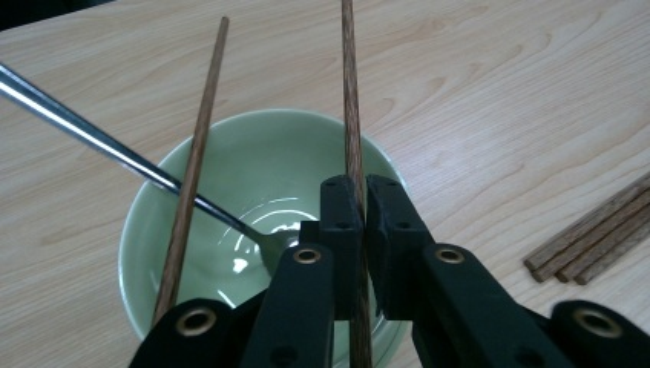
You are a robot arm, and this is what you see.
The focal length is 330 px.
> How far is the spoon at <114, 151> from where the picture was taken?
About 5.5 inches from the camera.
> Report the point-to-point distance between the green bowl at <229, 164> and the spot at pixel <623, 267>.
9.3 inches
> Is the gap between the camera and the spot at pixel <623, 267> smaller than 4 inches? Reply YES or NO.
NO
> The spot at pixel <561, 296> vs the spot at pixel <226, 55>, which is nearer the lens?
Pretty sure it's the spot at pixel <561, 296>.
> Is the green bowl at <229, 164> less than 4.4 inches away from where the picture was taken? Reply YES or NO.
NO
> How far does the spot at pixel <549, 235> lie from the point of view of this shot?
It's roughly 8.1 inches from the lens.
